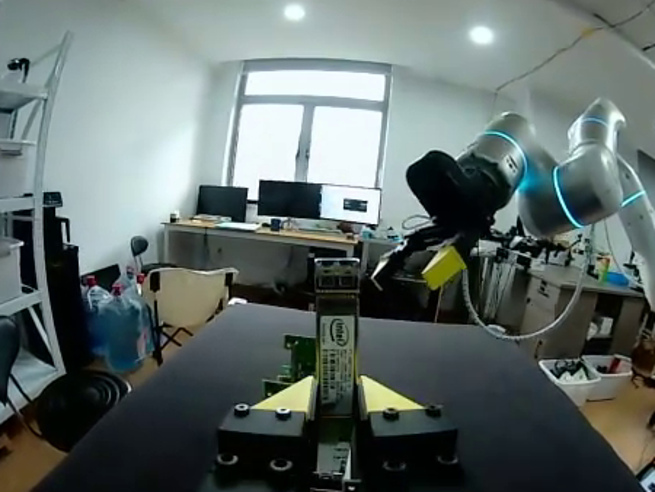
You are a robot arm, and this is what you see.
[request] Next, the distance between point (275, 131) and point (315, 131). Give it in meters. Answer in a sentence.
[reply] distance from point (275, 131) to point (315, 131) is roughly 0.44 meters
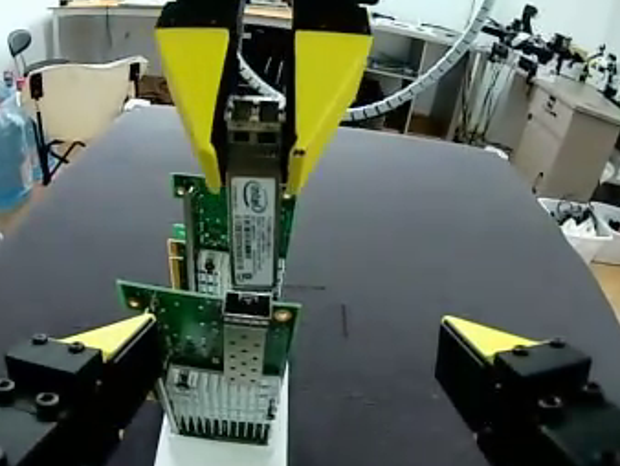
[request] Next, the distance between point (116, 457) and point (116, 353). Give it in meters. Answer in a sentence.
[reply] distance from point (116, 457) to point (116, 353) is roughly 0.17 meters
